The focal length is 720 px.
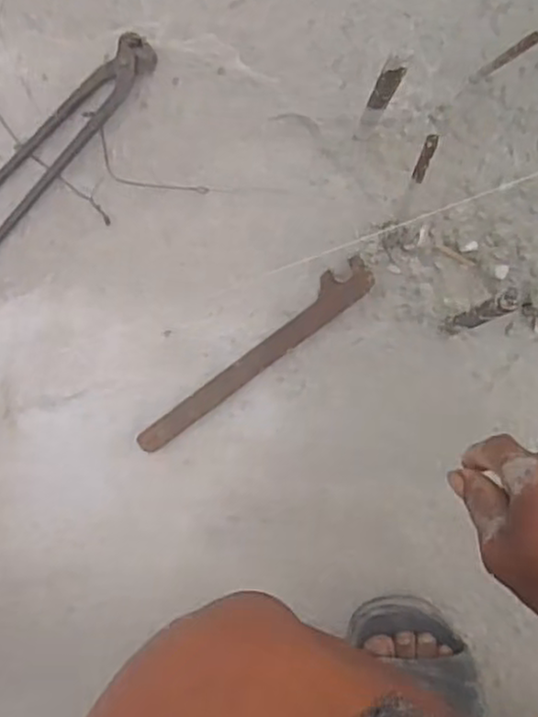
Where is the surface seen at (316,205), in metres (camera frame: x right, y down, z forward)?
(0.041, -0.132, 0.611)

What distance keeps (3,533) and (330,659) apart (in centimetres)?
47.0

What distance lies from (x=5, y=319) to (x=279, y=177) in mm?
266

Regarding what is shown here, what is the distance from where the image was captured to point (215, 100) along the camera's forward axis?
611mm

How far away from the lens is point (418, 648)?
0.634m

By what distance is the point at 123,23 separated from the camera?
0.603m

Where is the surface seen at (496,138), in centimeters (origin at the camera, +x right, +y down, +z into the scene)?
(19.5, -18.9, 59.5)

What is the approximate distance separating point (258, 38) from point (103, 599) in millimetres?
512

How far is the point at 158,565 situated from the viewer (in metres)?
0.665

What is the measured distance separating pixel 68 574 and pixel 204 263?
30.0 centimetres

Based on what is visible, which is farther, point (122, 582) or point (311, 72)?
point (122, 582)

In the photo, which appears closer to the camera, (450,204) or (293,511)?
(450,204)

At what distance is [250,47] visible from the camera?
23.79 inches

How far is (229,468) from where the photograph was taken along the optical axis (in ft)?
2.128

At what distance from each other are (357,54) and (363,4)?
0.043 meters

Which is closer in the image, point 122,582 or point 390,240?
point 390,240

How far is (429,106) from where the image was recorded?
59.9cm

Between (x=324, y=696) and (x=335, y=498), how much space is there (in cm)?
41.1

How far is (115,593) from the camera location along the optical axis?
66.4 centimetres

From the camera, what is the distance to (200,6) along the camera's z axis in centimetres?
60.2

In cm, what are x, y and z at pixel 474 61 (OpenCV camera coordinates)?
(17.4, -25.2, 59.0)
